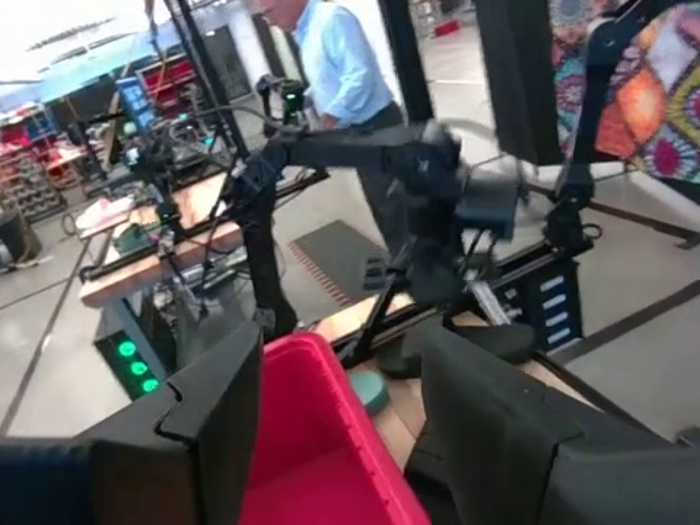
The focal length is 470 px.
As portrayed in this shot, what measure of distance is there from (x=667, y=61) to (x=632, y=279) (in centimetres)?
106.7

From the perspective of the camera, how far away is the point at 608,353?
6.567 feet

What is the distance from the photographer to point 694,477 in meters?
0.04

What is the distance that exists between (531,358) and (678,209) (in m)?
2.52

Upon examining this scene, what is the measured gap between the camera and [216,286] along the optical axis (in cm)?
279.5

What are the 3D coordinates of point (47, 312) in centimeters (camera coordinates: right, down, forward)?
(-277.6, 46.2, 407.3)

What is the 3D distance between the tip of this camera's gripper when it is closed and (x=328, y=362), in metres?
0.46

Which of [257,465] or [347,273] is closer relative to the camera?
[257,465]

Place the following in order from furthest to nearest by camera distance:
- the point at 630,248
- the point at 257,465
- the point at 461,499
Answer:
the point at 630,248 > the point at 257,465 > the point at 461,499

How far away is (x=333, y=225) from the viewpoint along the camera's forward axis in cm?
363.1

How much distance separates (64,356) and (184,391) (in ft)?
12.52

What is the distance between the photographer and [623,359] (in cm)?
195.9

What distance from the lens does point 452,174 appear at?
1.924 feet

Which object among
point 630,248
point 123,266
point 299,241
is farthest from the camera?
point 299,241

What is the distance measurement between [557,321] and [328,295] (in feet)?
5.88

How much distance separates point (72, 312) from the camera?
3.89 metres

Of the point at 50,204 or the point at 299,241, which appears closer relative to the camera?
the point at 299,241

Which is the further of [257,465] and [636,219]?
[636,219]

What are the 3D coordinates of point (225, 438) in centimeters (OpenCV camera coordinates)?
(-2.0, 2.8, 7.4)

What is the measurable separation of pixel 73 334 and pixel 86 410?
116.7cm

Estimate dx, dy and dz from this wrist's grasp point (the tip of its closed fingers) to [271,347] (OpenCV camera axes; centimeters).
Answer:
(-10.7, 9.6, 52.7)

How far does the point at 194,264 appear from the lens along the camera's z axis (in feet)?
5.80

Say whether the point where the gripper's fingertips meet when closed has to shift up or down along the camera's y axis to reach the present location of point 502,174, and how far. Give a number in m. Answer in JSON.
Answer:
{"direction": "up", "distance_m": 0.127}

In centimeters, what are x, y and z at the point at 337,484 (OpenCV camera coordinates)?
(-1.8, 30.4, 64.2)

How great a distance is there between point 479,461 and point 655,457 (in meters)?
0.04

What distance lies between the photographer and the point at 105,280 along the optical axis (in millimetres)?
1729

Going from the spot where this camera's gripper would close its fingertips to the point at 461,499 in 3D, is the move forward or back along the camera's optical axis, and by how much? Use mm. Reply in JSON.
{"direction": "back", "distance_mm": 24}
